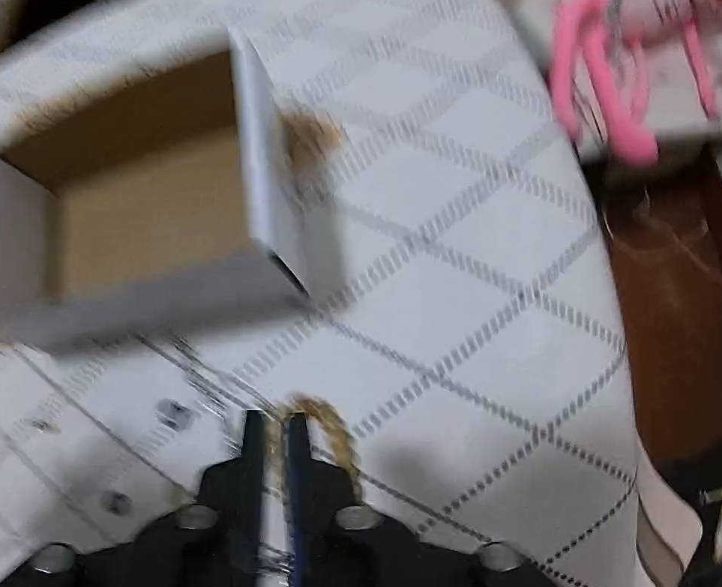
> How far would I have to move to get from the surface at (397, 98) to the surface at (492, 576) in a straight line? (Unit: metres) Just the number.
0.251
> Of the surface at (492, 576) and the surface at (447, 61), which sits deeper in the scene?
surface at (447, 61)
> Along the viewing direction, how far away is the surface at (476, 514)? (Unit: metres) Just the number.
0.200
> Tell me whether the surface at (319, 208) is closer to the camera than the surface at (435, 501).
No.
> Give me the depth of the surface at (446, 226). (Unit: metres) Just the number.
0.236
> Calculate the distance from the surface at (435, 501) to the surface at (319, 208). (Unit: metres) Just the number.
0.161
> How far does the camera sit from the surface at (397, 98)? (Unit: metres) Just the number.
0.258
